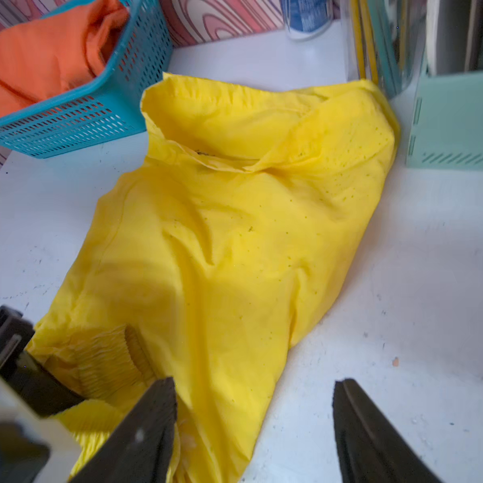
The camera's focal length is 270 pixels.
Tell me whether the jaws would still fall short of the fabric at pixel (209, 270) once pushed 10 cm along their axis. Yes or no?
Yes
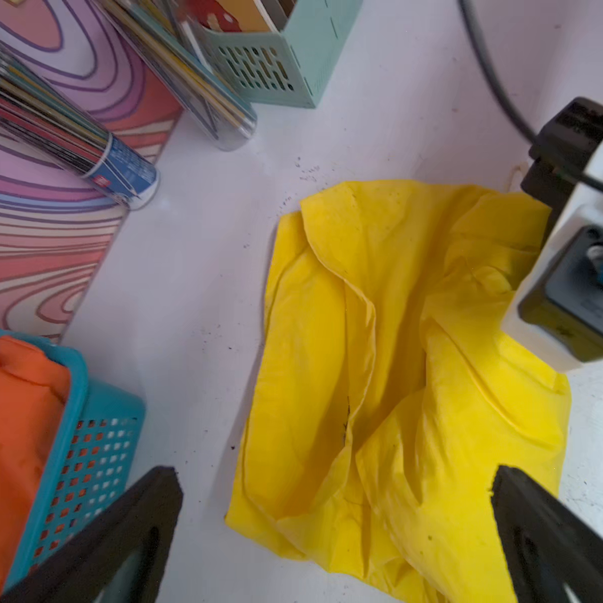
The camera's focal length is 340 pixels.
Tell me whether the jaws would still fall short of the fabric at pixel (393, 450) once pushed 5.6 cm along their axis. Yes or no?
Yes
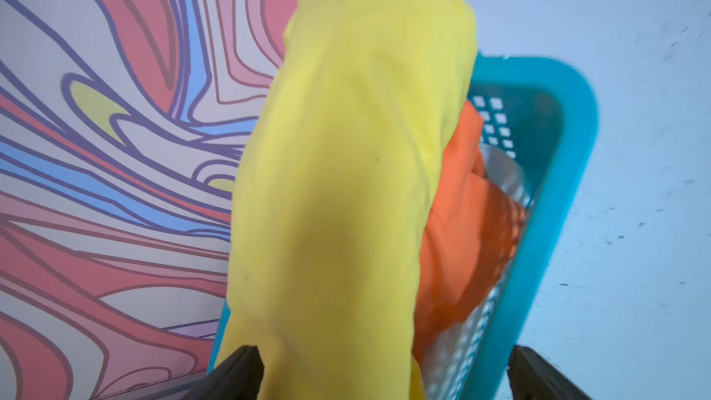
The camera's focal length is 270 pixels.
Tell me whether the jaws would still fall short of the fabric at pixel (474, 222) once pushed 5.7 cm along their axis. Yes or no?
Yes
